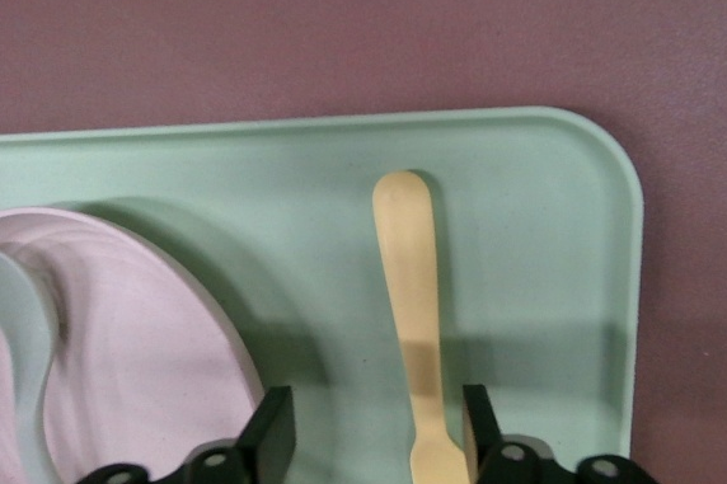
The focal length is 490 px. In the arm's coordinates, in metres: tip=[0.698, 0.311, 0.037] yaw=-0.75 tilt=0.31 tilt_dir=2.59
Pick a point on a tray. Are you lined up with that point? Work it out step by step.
Tray: pixel (258, 205)
Spot straight below the gripper: (403, 371)
Error right in the picture ~ -0.064 m
Error up in the picture ~ 0.062 m
Picture right, in the arm's axes = (cos(yaw), sin(yaw)) = (cos(-0.75), sin(-0.75)) = (0.732, -0.682)
Picture up, in the arm's axes = (-sin(yaw), cos(yaw)) = (0.682, 0.732)
Move = error right * picture right + error up * picture up = -0.064 * (0.732, -0.682) + 0.062 * (0.682, 0.732) = (-0.005, 0.089) m
Target = tip + move = (0.698, 0.311) + (-0.005, 0.089) = (0.693, 0.400) m
Distance to move = sqrt((-0.005)**2 + 0.089**2) = 0.089 m
Lined up (within 0.02 m)? 0.089 >= 0.02, so no
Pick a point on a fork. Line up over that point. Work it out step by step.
Fork: pixel (402, 202)
Spot straight below the gripper: (403, 371)
Error right in the picture ~ 0.000 m
Error up in the picture ~ 0.066 m
Picture right, in the arm's axes = (cos(yaw), sin(yaw)) = (cos(-0.75), sin(-0.75)) = (0.732, -0.682)
Picture up, in the arm's axes = (-sin(yaw), cos(yaw)) = (0.682, 0.732)
Move = error right * picture right + error up * picture up = 0.000 * (0.732, -0.682) + 0.066 * (0.682, 0.732) = (0.045, 0.048) m
Target = tip + move = (0.698, 0.311) + (0.045, 0.048) = (0.743, 0.359) m
Distance to move = sqrt(0.045**2 + 0.048**2) = 0.066 m
Lined up to begin with (within 0.02 m)? 0.066 >= 0.02, so no
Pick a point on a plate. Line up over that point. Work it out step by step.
Plate: pixel (154, 379)
Spot straight below the gripper: (403, 371)
Error right in the picture ~ -0.125 m
Error up in the picture ~ -0.022 m
Picture right, in the arm's axes = (cos(yaw), sin(yaw)) = (cos(-0.75), sin(-0.75)) = (0.732, -0.682)
Picture up, in the arm's axes = (-sin(yaw), cos(yaw)) = (0.682, 0.732)
Move = error right * picture right + error up * picture up = -0.125 * (0.732, -0.682) + (-0.022) * (0.682, 0.732) = (-0.107, 0.069) m
Target = tip + move = (0.698, 0.311) + (-0.107, 0.069) = (0.591, 0.380) m
Distance to move = sqrt((-0.107)**2 + 0.069**2) = 0.127 m
Lined up to begin with (within 0.02 m)? 0.127 >= 0.02, so no
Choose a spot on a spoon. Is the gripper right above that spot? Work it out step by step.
Spoon: pixel (29, 323)
Spot straight below the gripper: (403, 371)
Error right in the picture ~ -0.179 m
Error up in the picture ~ 0.006 m
Picture right, in the arm's axes = (cos(yaw), sin(yaw)) = (cos(-0.75), sin(-0.75)) = (0.732, -0.682)
Picture up, in the arm's axes = (-sin(yaw), cos(yaw)) = (0.682, 0.732)
Move = error right * picture right + error up * picture up = -0.179 * (0.732, -0.682) + 0.006 * (0.682, 0.732) = (-0.127, 0.126) m
Target = tip + move = (0.698, 0.311) + (-0.127, 0.126) = (0.571, 0.437) m
Distance to move = sqrt((-0.127)**2 + 0.126**2) = 0.179 m
Lined up (within 0.02 m)? 0.179 >= 0.02, so no
